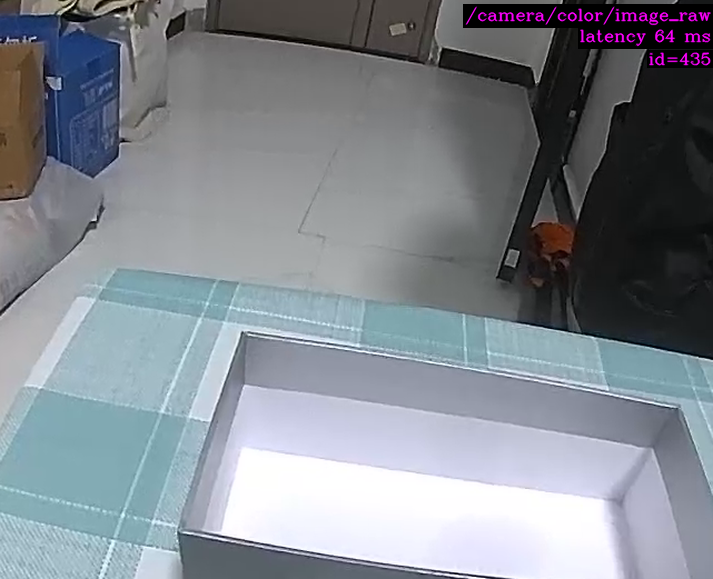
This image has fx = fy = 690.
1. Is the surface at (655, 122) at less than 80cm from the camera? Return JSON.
{"value": true}
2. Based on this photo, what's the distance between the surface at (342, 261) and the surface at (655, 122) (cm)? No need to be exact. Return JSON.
{"value_cm": 75}
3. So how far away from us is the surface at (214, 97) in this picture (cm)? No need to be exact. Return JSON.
{"value_cm": 187}
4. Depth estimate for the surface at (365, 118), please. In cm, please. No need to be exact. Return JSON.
{"value_cm": 187}
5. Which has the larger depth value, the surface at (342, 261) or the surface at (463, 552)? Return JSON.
{"value": "surface at (342, 261)"}
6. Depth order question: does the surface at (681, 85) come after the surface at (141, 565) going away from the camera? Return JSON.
{"value": true}
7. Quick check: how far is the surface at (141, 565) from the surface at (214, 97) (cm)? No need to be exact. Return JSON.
{"value_cm": 179}
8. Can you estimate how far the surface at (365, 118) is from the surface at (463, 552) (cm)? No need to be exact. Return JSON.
{"value_cm": 172}
